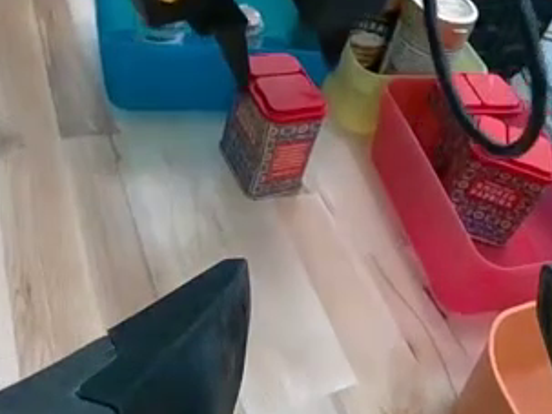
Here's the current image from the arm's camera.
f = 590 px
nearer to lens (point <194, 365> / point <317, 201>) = point <194, 365>
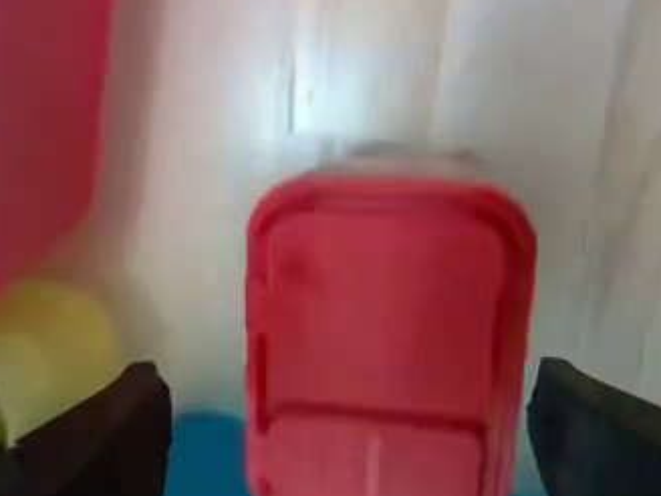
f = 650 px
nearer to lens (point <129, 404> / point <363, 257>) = point <129, 404>
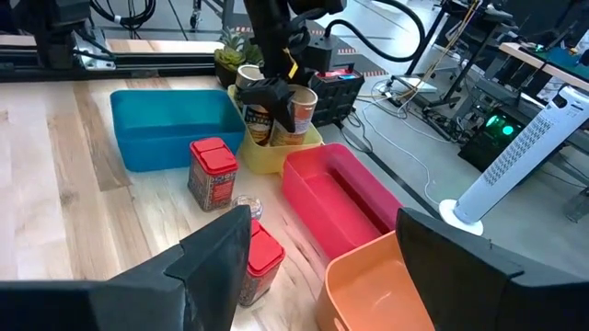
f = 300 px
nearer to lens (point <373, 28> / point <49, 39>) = point <49, 39>
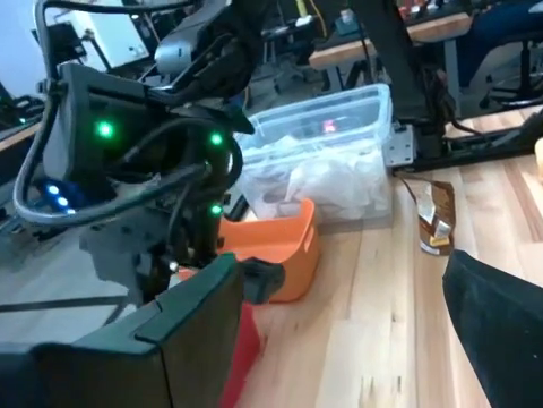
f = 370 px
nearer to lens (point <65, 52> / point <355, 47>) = point <355, 47>
